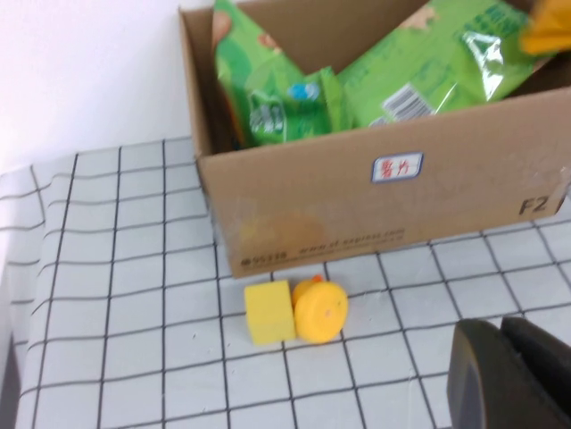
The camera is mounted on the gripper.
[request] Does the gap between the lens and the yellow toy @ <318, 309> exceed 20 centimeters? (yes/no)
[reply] Yes
